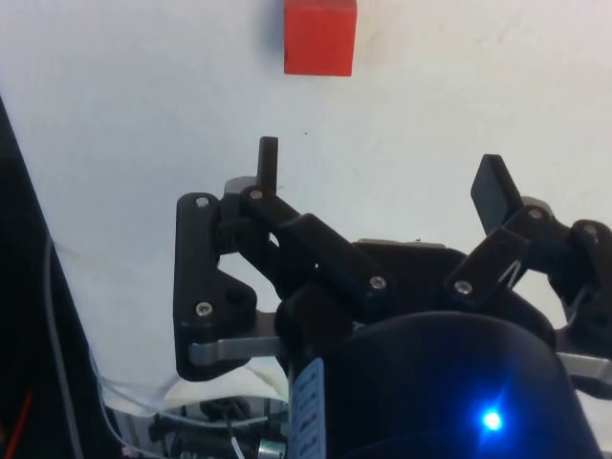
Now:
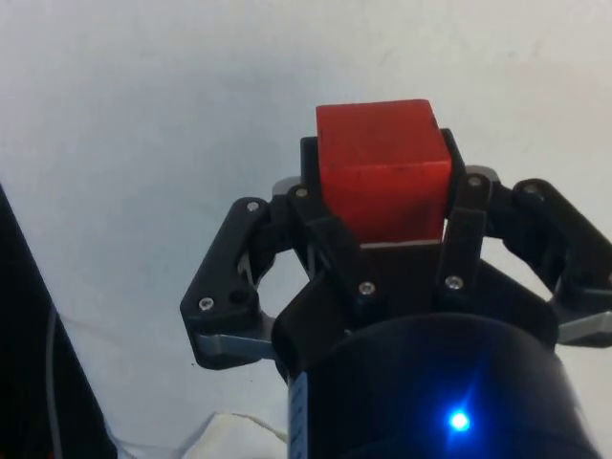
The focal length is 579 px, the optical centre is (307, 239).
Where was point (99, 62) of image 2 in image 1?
[118, 29]
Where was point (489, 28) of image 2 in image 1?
[463, 17]
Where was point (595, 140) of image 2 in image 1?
[546, 117]
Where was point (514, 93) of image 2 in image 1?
[481, 74]
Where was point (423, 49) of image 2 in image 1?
[407, 32]
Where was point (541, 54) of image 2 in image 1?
[506, 41]
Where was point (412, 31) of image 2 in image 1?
[399, 16]
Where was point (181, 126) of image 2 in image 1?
[188, 90]
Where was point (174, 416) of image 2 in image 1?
[160, 355]
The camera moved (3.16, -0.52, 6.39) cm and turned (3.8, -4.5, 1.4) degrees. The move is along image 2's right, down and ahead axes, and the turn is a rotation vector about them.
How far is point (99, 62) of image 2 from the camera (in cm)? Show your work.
Match in image 1: (118, 29)
Lens distortion: small
Corrected for the turn = (118, 29) rotated by (-3.8, 4.5, -1.4) degrees = (166, 79)
Disparity in x = 166 - 99 = 67 px
Pixels from centre = 166 - 307 = -141 px
Depth = (focal length · move right - pixels from centre · move ahead) / disparity = (579 · 3.16 - (-141) · 6.39) / 67 = (1829.64 - (-900.99)) / 67 = 2730.63 / 67 = 40.8 cm
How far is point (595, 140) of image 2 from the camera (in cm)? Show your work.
Match in image 1: (546, 117)
Lens distortion: small
Corrected for the turn = (546, 117) rotated by (-3.8, 4.5, -1.4) degrees = (595, 146)
Disparity in y = 146 - 140 = 6 px, too small to triangulate
Depth ≈ 43.1 cm
